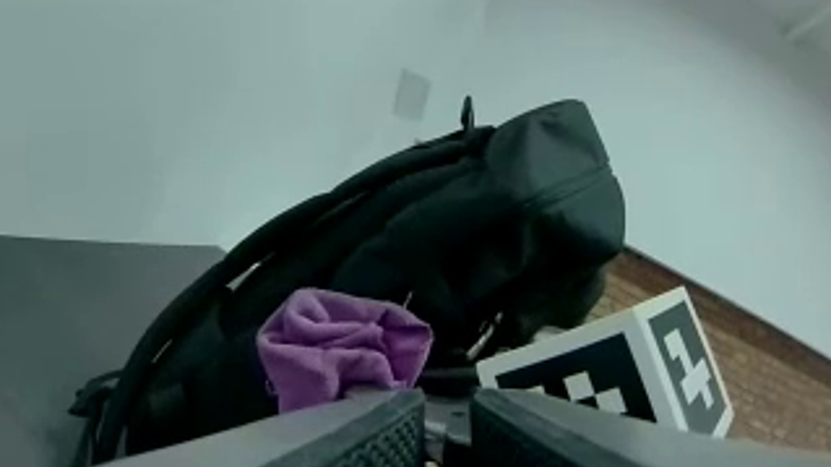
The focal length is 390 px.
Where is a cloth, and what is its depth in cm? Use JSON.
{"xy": [339, 343], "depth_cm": 22.7}
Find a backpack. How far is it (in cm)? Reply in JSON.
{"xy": [415, 238], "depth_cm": 26.1}
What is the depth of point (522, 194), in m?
0.263
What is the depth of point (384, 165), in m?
0.329
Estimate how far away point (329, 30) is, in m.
1.016
